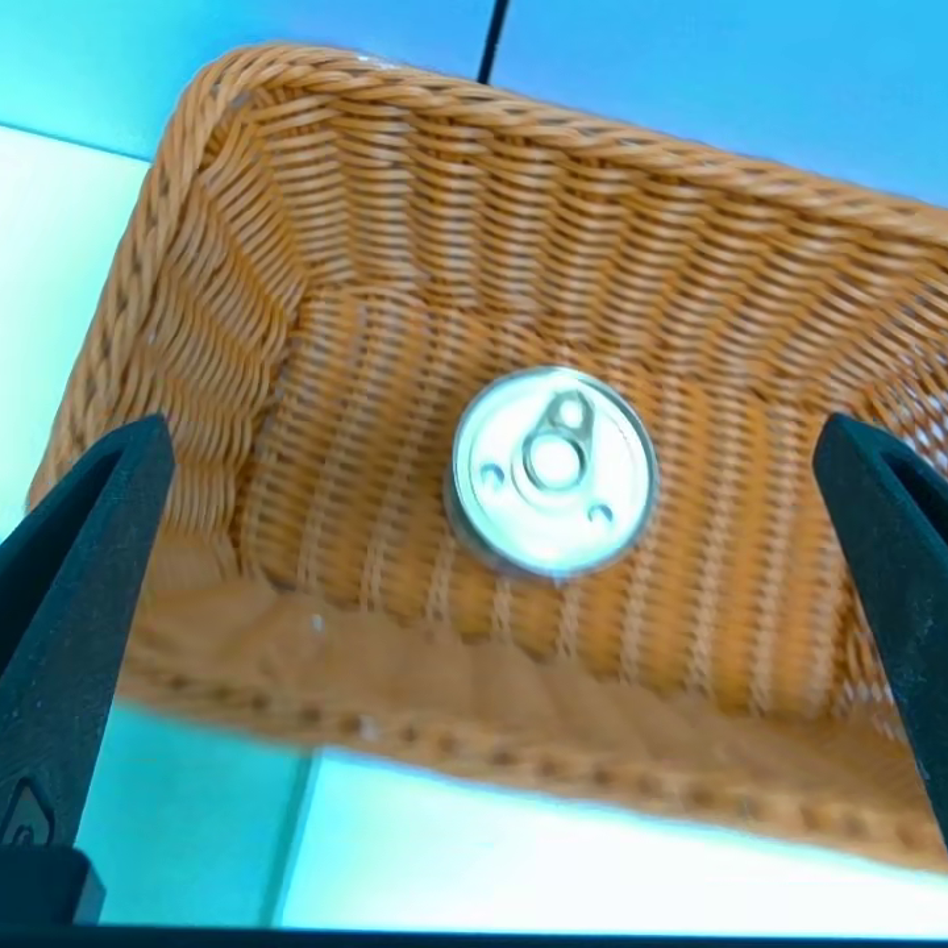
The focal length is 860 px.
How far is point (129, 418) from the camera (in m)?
0.237
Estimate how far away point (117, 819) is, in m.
0.274
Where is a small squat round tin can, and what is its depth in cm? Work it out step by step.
Location: (552, 458)
Edge pixels: (532, 575), (576, 370)
Apparent size = sqrt((576 - 532)^2 + (575 - 370)^2) = 210 px
Physical size ≈ 6.9 cm
Distance from the camera = focal length * physical size / apparent size = 860 * 6.9 / 210 = 28.3 cm
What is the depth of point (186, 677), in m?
0.207
